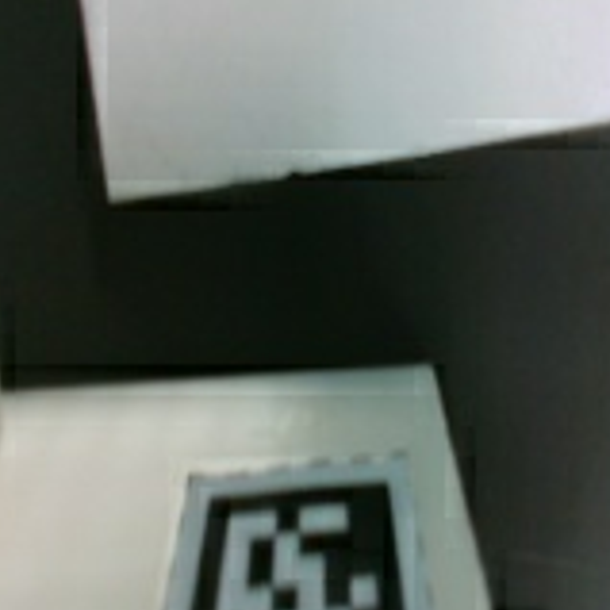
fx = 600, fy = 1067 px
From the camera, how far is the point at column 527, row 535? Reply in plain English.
Looks like 9.0 centimetres.

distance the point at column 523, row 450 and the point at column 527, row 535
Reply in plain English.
Straight line: 0.8 centimetres.

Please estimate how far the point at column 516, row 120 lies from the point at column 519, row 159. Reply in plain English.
It comes to 0.3 centimetres.

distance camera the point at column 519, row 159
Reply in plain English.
Close to 8.0 centimetres.

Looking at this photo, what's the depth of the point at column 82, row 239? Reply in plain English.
Depth: 8.6 centimetres.

